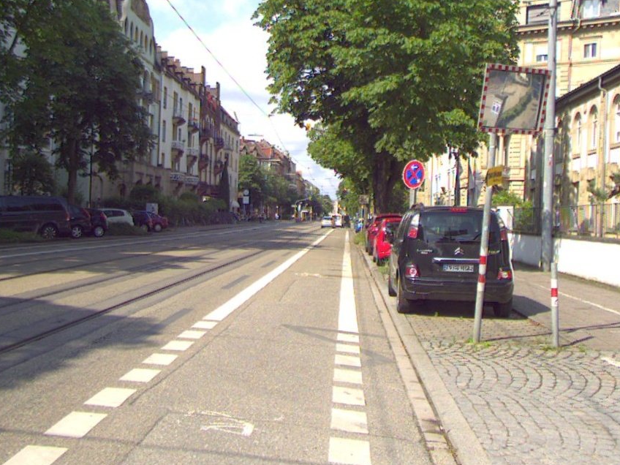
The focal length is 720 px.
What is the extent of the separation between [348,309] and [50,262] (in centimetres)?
637

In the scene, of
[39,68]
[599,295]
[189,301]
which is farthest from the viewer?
[39,68]

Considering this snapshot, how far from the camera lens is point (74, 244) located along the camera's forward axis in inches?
706

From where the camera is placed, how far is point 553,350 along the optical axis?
7.73 m

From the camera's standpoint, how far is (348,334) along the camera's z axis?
7969 millimetres

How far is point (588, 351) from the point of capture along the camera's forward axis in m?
7.72

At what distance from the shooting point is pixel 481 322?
9374 mm

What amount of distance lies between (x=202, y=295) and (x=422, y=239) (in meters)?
3.42

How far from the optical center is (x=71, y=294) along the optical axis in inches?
374

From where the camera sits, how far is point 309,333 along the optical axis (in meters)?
7.88

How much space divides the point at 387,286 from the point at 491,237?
14.9ft

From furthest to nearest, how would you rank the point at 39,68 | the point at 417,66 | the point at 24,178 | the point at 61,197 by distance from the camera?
the point at 24,178 → the point at 39,68 → the point at 61,197 → the point at 417,66

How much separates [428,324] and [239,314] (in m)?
2.33

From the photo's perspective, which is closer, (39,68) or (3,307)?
(3,307)

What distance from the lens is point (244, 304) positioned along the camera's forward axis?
9.44m

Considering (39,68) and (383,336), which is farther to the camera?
(39,68)

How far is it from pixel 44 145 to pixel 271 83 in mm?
15077

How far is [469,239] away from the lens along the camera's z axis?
1089 centimetres

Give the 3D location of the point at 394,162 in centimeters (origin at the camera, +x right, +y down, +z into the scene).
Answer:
(430, -350, 3783)

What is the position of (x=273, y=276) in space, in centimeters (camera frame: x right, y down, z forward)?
(-68, 75, 1296)

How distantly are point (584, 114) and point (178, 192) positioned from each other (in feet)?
111

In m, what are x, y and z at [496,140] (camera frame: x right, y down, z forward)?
(15.17, -7.36, 60.66)

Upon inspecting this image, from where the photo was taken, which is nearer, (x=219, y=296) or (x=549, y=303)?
(x=219, y=296)
